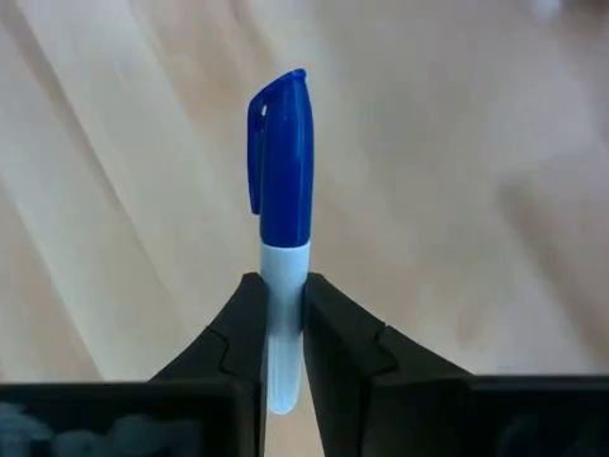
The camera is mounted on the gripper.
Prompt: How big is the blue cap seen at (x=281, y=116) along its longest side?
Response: 3.7 centimeters, roughly.

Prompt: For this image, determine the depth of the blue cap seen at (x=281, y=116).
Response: 8.8 centimeters from the camera.

